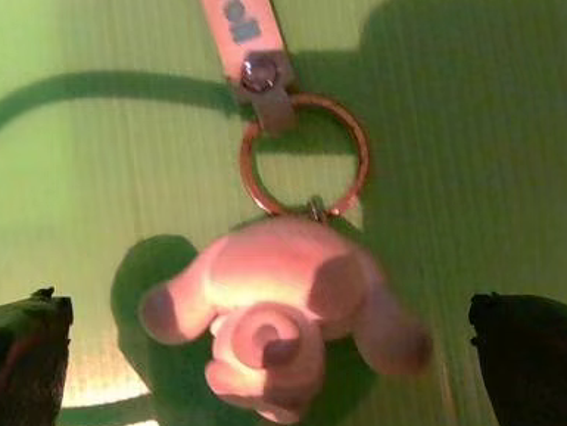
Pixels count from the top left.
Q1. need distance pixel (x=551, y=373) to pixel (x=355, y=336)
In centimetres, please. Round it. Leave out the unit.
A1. 3

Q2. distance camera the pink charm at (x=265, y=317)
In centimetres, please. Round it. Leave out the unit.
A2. 10

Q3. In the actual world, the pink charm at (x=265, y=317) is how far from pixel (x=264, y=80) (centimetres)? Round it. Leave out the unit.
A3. 5

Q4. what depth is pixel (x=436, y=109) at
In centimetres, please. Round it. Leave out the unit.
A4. 13

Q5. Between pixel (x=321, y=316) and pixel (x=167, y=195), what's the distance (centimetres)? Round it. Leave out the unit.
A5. 4

